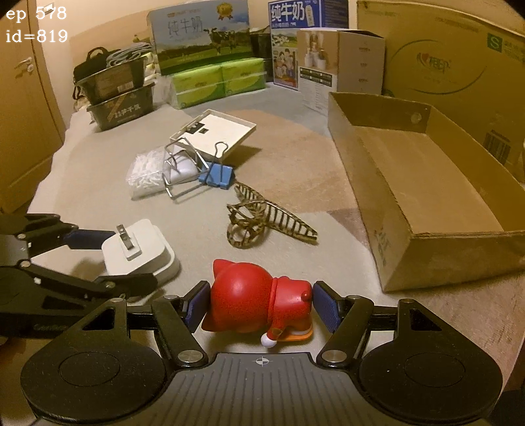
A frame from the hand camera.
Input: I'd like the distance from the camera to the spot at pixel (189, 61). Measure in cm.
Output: Its depth is about 52.9 centimeters.
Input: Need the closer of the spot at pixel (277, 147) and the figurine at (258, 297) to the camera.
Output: The figurine at (258, 297) sits closer.
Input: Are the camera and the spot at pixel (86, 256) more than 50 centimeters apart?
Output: no
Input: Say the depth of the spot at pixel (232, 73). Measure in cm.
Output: Looks like 55.6 centimeters.
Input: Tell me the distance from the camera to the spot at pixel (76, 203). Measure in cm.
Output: The depth is 30.1 centimeters.
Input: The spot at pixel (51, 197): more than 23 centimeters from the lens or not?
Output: yes
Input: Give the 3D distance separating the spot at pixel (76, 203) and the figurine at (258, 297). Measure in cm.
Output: They're about 34.7 centimeters apart.
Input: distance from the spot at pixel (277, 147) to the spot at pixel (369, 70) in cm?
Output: Roughly 27.0 centimeters in a straight line.
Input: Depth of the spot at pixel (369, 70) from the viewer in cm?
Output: 37.7 centimeters.
